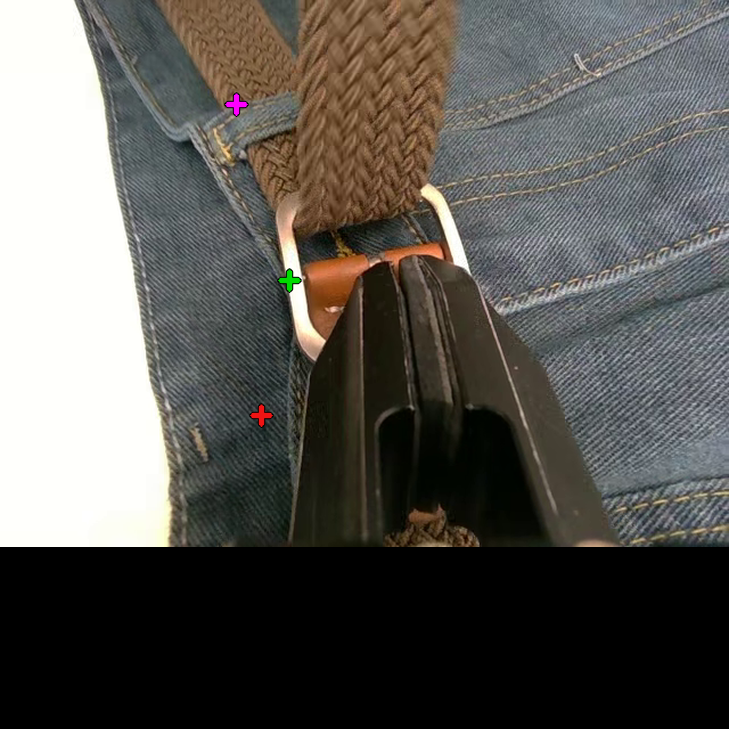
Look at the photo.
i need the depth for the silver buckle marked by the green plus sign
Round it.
Roughly 0.09 metres
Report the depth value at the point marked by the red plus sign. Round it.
Roughly 0.09 metres
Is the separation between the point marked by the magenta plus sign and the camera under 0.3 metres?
Yes
